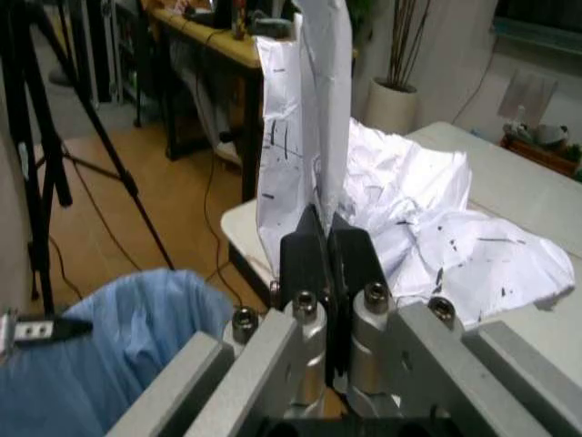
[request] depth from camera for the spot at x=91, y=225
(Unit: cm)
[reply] 157.5 centimetres
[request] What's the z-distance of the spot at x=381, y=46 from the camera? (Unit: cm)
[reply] 267.1 centimetres
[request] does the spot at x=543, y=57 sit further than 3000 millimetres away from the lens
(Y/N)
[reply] N
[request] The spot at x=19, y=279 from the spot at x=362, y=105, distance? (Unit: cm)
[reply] 276.9 centimetres
